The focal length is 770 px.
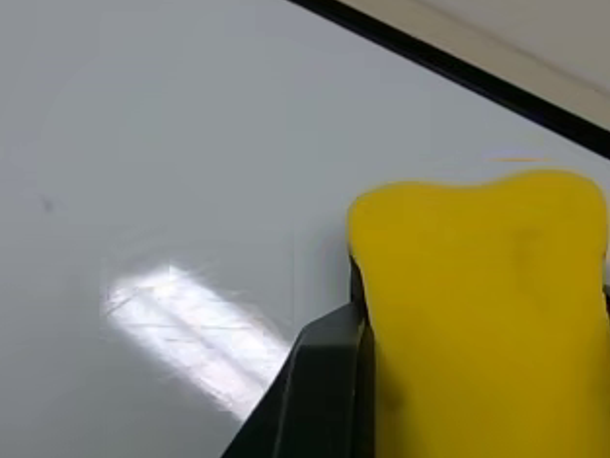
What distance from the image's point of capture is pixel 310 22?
132 millimetres

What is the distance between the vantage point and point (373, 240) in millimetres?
100

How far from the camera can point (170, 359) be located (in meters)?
0.11

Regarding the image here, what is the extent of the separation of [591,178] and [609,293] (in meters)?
0.03

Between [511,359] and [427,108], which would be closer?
[511,359]

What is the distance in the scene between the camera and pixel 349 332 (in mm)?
88

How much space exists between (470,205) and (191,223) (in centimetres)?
4.3

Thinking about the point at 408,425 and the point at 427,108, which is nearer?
the point at 408,425

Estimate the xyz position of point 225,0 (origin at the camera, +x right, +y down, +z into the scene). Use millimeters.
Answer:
(-13, -39, 135)

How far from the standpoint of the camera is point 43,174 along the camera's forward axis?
4.91 inches

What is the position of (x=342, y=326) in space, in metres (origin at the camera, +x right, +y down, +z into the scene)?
(0.005, 0.012, 0.091)

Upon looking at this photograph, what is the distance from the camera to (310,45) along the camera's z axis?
0.425 ft

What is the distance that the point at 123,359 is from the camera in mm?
110

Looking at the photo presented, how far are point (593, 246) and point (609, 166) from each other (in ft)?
0.08

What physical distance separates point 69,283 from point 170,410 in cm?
2.5

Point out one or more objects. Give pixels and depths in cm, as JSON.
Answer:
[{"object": "eraser", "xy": [495, 412], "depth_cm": 8.6}]

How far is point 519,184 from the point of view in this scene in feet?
0.34
